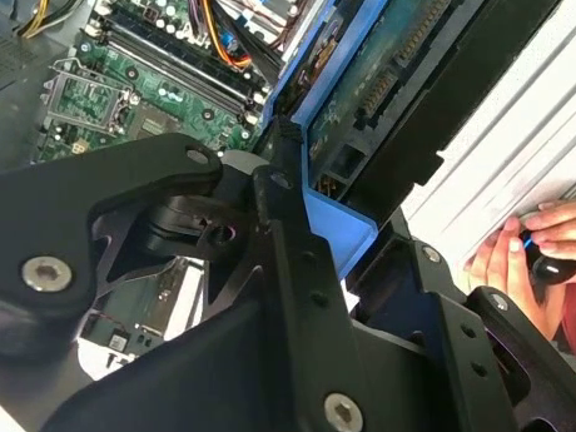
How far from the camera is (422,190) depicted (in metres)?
0.509

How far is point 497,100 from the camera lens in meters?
0.455

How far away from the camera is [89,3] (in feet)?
1.349

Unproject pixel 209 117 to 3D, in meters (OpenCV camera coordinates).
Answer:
(-0.071, -0.091, 0.454)

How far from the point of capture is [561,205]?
0.482 meters

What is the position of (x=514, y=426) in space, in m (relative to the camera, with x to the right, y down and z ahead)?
(0.035, 0.032, 0.076)

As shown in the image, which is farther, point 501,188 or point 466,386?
point 501,188

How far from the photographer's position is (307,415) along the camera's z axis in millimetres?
62

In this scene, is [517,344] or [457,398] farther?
[517,344]

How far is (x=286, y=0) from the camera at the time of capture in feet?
1.152

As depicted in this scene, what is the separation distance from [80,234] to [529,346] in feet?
0.299

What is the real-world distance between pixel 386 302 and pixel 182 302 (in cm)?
40.6

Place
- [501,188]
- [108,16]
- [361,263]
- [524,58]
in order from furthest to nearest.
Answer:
[501,188], [524,58], [108,16], [361,263]

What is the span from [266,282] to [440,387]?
1.33 inches

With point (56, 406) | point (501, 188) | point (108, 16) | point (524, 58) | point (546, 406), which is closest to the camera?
point (56, 406)

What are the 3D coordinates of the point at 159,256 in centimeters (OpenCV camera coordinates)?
(-2.8, 0.9, 11.0)

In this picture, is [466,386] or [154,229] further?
[154,229]

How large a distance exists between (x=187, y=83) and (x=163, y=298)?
20.5cm

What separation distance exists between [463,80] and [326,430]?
0.079 metres

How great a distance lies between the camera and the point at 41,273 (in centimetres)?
6.6

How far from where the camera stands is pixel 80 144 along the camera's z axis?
46.4 cm

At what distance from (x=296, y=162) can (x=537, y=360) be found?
0.070 meters

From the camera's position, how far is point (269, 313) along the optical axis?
8.0cm
